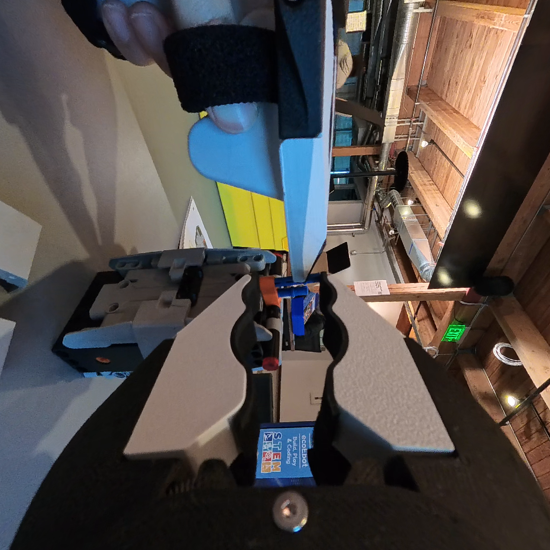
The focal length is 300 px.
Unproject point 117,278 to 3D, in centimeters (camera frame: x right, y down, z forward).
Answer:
(-9.3, 0.4, 18.7)

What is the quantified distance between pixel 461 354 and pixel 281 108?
5436 millimetres

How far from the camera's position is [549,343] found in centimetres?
302.9

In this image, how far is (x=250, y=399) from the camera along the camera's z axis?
7.3 cm

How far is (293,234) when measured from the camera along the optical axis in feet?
0.429

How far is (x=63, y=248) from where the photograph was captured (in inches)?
6.65

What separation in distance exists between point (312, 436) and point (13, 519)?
26.8 cm

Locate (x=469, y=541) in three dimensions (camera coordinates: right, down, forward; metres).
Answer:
(0.030, 0.041, 0.041)

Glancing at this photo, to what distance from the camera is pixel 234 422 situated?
0.067 metres

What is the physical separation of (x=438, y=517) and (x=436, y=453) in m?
0.015

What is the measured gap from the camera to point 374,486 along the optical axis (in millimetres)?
51

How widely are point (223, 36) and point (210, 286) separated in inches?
3.94

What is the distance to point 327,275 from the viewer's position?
0.127 m

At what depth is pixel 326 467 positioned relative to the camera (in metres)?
0.293

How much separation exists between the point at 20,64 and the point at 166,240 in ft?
0.495

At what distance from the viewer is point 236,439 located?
6.9 cm

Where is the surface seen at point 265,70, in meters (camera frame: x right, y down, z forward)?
(-0.002, -0.067, 0.108)
